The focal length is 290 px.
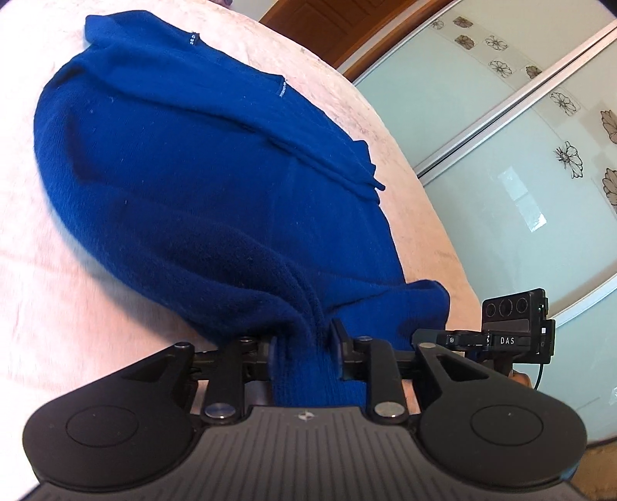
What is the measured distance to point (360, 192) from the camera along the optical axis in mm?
360

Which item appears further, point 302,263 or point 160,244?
point 302,263

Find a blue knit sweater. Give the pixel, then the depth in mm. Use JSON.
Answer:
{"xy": [192, 173], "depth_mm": 180}

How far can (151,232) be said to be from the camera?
0.128m

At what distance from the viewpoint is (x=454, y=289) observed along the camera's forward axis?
1.576ft

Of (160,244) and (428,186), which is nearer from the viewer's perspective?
(160,244)

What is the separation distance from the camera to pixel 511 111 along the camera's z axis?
748 millimetres

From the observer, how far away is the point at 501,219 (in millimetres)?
797

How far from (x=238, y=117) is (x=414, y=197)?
462mm

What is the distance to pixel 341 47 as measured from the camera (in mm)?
2155

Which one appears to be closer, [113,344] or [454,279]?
[113,344]

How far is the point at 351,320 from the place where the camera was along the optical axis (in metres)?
0.206

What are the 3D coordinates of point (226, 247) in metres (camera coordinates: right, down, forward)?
(-0.040, -0.004, 0.145)

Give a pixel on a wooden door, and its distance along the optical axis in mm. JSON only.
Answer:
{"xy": [328, 23], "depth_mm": 1889}

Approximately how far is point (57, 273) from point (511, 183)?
1.092 meters

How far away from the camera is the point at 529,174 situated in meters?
0.719

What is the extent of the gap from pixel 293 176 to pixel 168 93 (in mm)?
142

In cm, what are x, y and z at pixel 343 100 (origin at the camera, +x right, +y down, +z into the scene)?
(9.9, -38.4, 63.6)

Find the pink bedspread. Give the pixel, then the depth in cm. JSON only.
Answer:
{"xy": [58, 289], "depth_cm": 9.4}

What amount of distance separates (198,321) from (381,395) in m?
0.088
